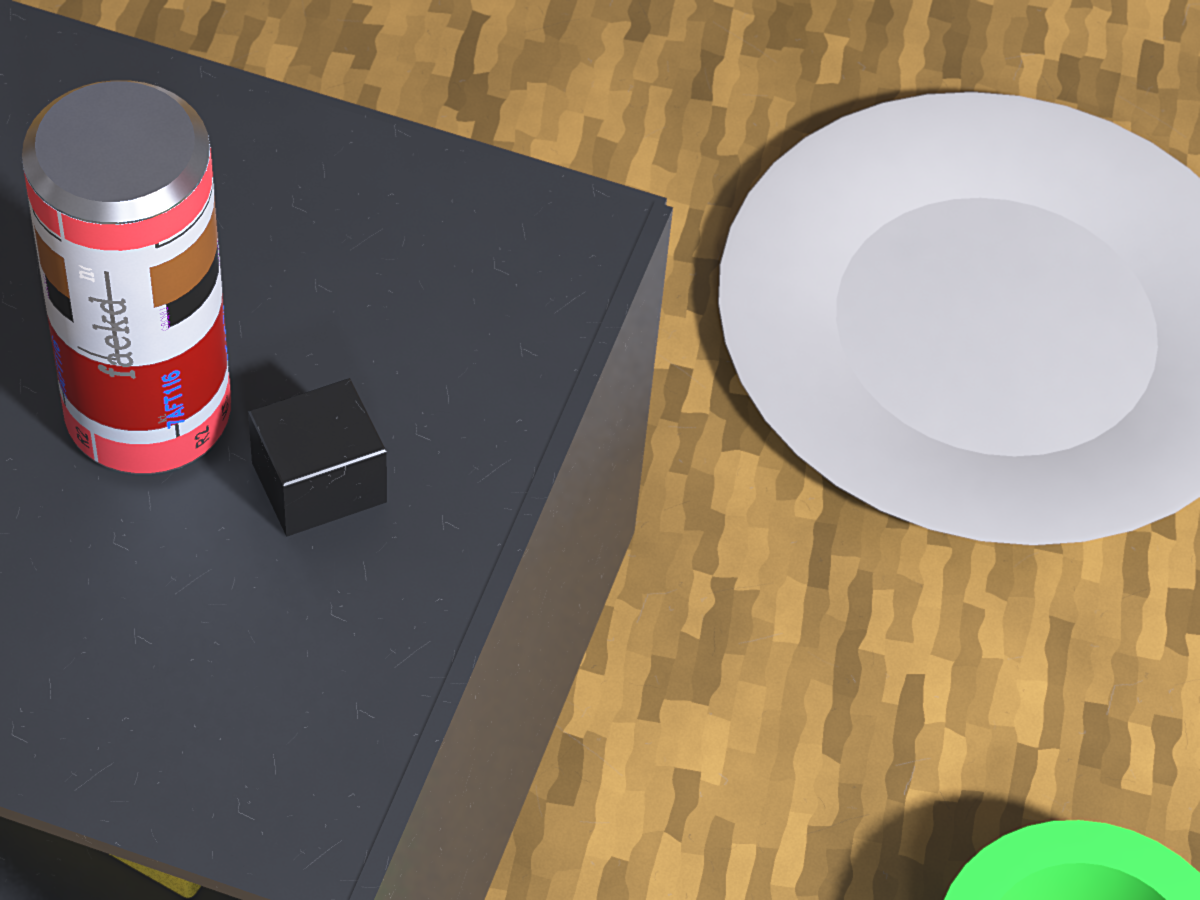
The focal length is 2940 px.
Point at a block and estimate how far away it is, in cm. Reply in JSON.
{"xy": [318, 456], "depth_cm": 90.4}
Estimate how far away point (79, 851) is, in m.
1.07
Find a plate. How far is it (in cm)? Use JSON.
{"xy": [977, 316], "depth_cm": 124.0}
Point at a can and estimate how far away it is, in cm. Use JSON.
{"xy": [130, 273], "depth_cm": 84.4}
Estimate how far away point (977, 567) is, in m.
1.17
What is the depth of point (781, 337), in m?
1.22
